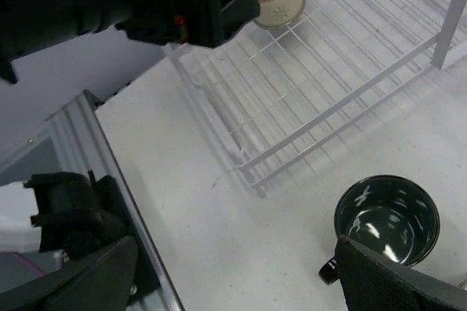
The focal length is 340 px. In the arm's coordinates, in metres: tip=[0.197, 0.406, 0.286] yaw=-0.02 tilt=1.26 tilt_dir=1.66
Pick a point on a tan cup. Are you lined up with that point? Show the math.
Tan cup: at (280, 0)
Going straight down, the gripper lands at: (311, 292)
Gap right in the picture ≈ -0.001 m
Gap up in the picture ≈ 0.358 m
Picture right, in the arm's axes = (cos(yaw), sin(yaw)) = (cos(-0.02), sin(-0.02)) = (1.000, -0.020)
Picture up, in the arm's axes = (-sin(yaw), cos(yaw)) = (0.020, 1.000)
Move = gap right · picture right + gap up · picture up = -0.001 · (1.000, -0.020) + 0.358 · (0.020, 1.000) = (0.006, 0.358) m
New position = tip + move = (0.197, 0.406) + (0.006, 0.358) = (0.203, 0.764) m
Distance to move = √(0.006² + 0.358²) = 0.358 m
Lined up (within 0.02 m)? 0.358 ≥ 0.02, so no
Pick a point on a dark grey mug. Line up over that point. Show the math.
Dark grey mug: at (387, 212)
Going straight down, the gripper lands at: (311, 292)
Gap right in the picture ≈ 0.091 m
Gap up in the picture ≈ 0.082 m
Picture right, in the arm's axes = (cos(yaw), sin(yaw)) = (cos(-0.02), sin(-0.02)) = (1.000, -0.020)
Picture up, in the arm's axes = (-sin(yaw), cos(yaw)) = (0.020, 1.000)
Move = gap right · picture right + gap up · picture up = 0.091 · (1.000, -0.020) + 0.082 · (0.020, 1.000) = (0.093, 0.080) m
New position = tip + move = (0.197, 0.406) + (0.093, 0.080) = (0.290, 0.486) m
Distance to move = √(0.093² + 0.080²) = 0.123 m
Lined up already (within 0.02 m)? 0.123 ≥ 0.02, so no
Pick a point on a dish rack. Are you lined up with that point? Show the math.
Dish rack: at (284, 93)
Going straight down, the gripper lands at: (311, 292)
Gap right in the picture ≈ -0.016 m
Gap up in the picture ≈ 0.274 m
Picture right, in the arm's axes = (cos(yaw), sin(yaw)) = (cos(-0.02), sin(-0.02)) = (1.000, -0.020)
Picture up, in the arm's axes = (-sin(yaw), cos(yaw)) = (0.020, 1.000)
Move = gap right · picture right + gap up · picture up = -0.016 · (1.000, -0.020) + 0.274 · (0.020, 1.000) = (-0.011, 0.274) m
New position = tip + move = (0.197, 0.406) + (-0.011, 0.274) = (0.186, 0.680) m
Distance to move = √((-0.011)² + 0.274²) = 0.274 m
Lined up (within 0.02 m)? 0.274 ≥ 0.02, so no
